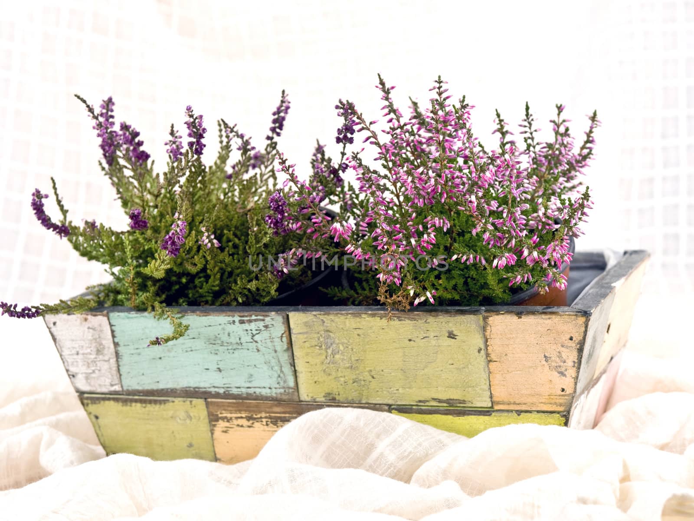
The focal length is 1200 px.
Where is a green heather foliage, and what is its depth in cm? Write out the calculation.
Position in the image: (181, 223)
Opposite edges: (2, 306), (275, 189)
Span in pixels = √((275 − 2)² + (306 − 189)²) = 297 px
Physical span ≈ 20.7 cm
Distance = focal length × physical span ÷ span in pixels = 1200 × 20.7 ÷ 297 = 83.6 cm
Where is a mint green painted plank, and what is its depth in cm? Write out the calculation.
Position in the image: (207, 355)
Opposite edges: (116, 351), (291, 361)
Span in pixels = √((291 − 116)² + (361 − 351)²) = 175 px
Physical span ≈ 12.0 cm
Distance = focal length × physical span ÷ span in pixels = 1200 × 12.0 ÷ 175 = 82.3 cm
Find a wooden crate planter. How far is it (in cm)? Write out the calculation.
Position in the image: (345, 367)
Opposite edges: (74, 384), (624, 342)
Span in pixels = √((624 − 74)² + (384 − 342)²) = 552 px
Physical span ≈ 36.9 cm
Distance = focal length × physical span ÷ span in pixels = 1200 × 36.9 ÷ 552 = 80.2 cm
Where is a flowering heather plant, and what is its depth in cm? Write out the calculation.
Position in the image: (446, 203)
Opposite edges: (284, 209), (590, 201)
Span in pixels = √((590 − 284)² + (209 − 201)²) = 306 px
Physical span ≈ 19.4 cm
Distance = focal length × physical span ÷ span in pixels = 1200 × 19.4 ÷ 306 = 76.1 cm
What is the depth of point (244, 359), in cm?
81.6
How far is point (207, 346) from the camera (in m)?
0.822
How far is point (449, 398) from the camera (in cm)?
78.2
